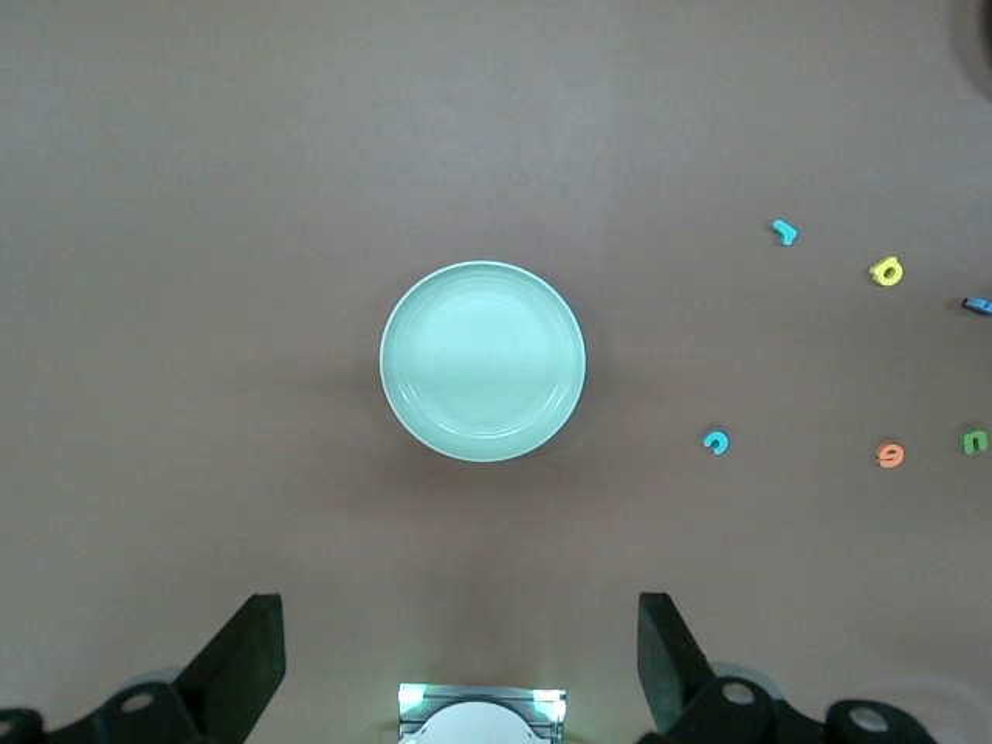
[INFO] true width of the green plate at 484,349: 20 cm
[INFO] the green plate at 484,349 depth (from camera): 59 cm
